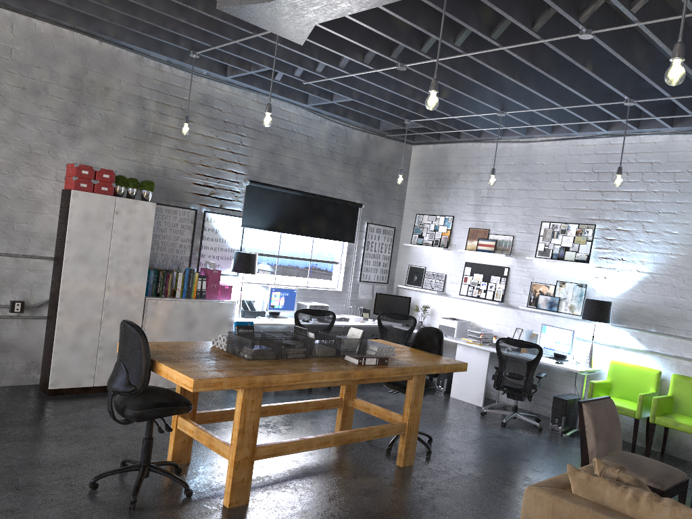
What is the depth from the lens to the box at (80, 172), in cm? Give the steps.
Edges: (66, 170), (95, 172)
Physical size across the line of sight ≈ 29.1 cm
Size in the image = sqrt((95 - 66)^2 + (172 - 170)^2) = 29 px
Focal length ≈ 600 px
Depth = focal length * physical size / size in the image = 600 * 29.1 / 29 = 602.1 cm
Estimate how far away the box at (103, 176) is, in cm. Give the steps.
Edges: (95, 174), (115, 177)
Physical size across the line of sight ≈ 21.1 cm
Size in the image = sqrt((115 - 95)^2 + (177 - 174)^2) = 20 px
Depth = focal length * physical size / size in the image = 600 * 21.1 / 20 = 633.0 cm
